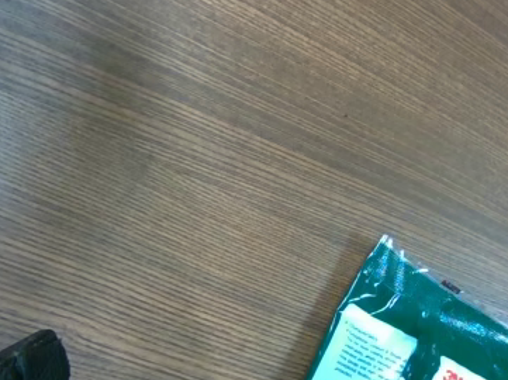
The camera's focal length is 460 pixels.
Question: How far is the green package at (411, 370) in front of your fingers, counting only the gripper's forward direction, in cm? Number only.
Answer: 13.0

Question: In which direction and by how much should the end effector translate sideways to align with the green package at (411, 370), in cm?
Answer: right: 6.5

